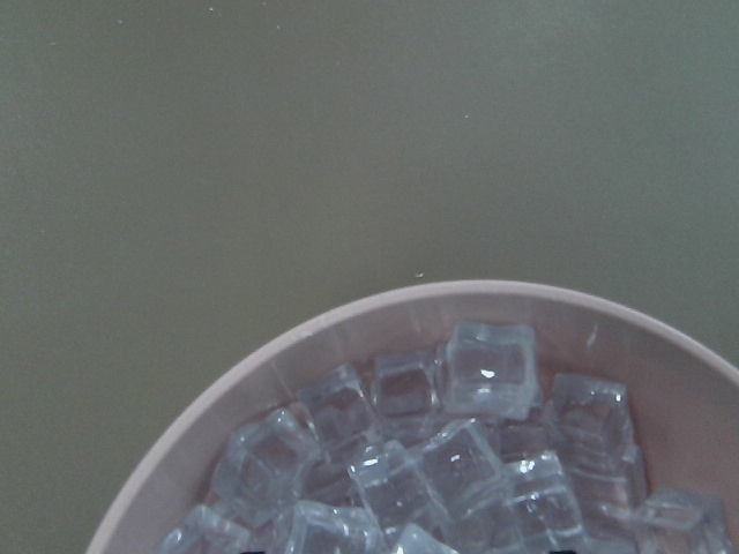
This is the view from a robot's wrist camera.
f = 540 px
1. Guess how far the point at <662, 66> is from the lens. Report lengths in inches. Roughly is fine.
It's about 10 in away.
2. Guess how far the point at <255, 118> is from the lens. Report lengths in inches. Roughly is fine.
It's about 10 in away.
3. Guess how far the point at <674, 120> is from the lens. Report lengths in inches. Roughly is fine.
It's about 10 in away.
4. Guess how far the point at <522, 489> is from the lens. Report lengths in inches. Roughly is fine.
It's about 7 in away.
5. Guess how far the point at <94, 132> is from the lens. Report lengths in inches. Roughly is fine.
It's about 9 in away.
